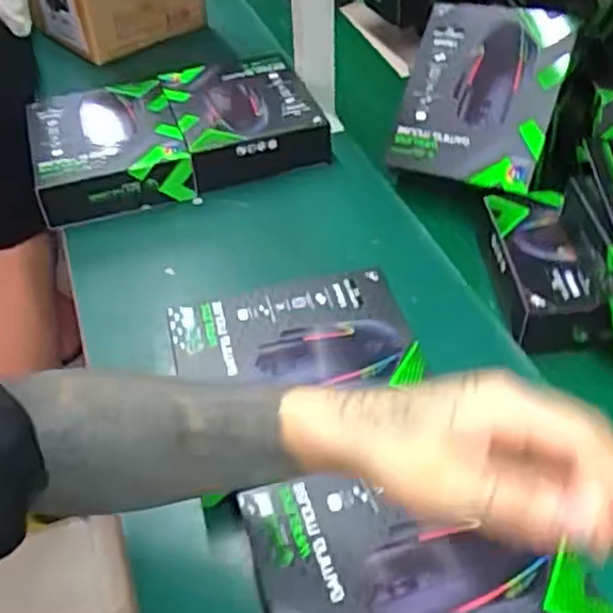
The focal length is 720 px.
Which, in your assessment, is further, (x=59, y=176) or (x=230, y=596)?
(x=59, y=176)

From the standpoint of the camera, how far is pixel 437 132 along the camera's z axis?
0.725m

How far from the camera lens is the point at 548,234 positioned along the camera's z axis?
0.639 meters

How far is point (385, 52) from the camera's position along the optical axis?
1.007 meters

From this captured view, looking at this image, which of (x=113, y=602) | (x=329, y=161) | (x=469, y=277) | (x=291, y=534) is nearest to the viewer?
(x=291, y=534)

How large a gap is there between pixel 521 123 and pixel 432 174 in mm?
99

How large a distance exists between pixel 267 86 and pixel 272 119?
67 millimetres

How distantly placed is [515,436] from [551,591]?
0.160 metres

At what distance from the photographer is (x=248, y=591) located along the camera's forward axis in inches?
19.37

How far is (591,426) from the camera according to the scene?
12.41 inches

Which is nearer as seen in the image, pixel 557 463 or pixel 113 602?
pixel 557 463

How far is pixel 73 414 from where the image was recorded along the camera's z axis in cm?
39.1

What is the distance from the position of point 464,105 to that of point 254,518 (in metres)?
0.472

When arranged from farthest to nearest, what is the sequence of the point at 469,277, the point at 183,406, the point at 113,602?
the point at 113,602 > the point at 469,277 > the point at 183,406

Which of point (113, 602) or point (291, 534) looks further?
point (113, 602)

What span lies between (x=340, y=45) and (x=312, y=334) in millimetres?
724

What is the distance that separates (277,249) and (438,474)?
1.552 ft

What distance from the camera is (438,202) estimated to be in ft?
2.386

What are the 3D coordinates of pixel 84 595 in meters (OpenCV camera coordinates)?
(-0.359, 0.468, 1.185)

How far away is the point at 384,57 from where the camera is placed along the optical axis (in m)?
1.034

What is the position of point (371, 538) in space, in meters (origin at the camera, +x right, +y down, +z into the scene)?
(0.040, 0.141, 0.442)

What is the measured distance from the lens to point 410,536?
1.439ft

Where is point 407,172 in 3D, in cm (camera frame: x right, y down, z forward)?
(10.5, -13.9, 74.7)
